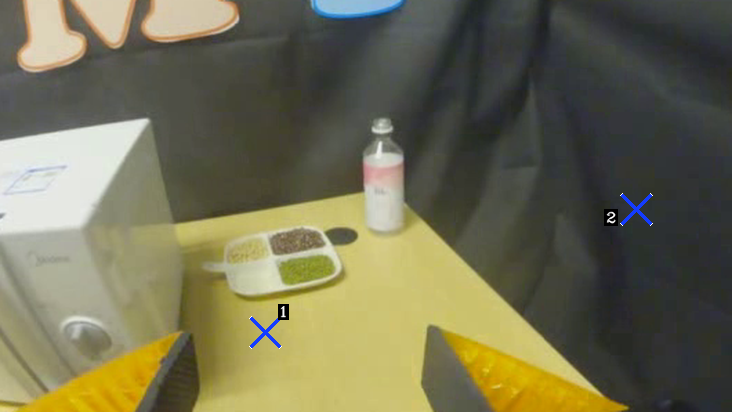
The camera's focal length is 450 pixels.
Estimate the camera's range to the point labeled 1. 18.6in
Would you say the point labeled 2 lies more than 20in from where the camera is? yes
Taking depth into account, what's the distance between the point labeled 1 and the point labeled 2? 25.5in
